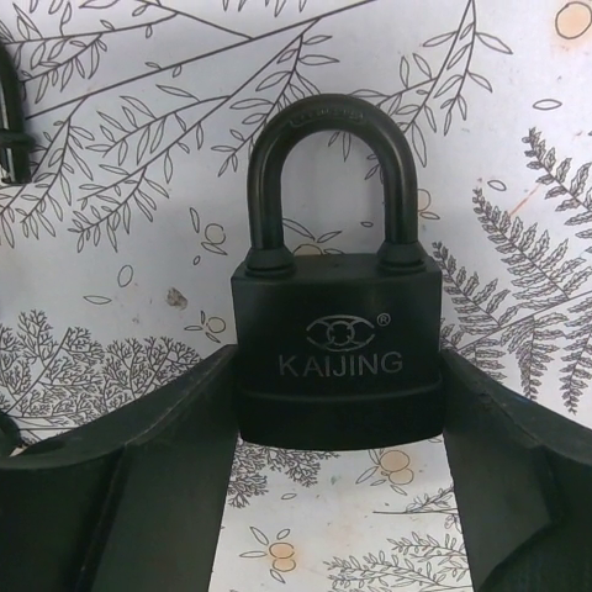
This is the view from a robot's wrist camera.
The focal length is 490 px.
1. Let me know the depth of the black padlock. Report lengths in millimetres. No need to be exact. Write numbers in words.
one hundred seventeen millimetres
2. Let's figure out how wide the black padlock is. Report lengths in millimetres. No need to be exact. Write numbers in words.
fifty millimetres
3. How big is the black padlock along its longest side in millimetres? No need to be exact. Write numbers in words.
eighty-eight millimetres
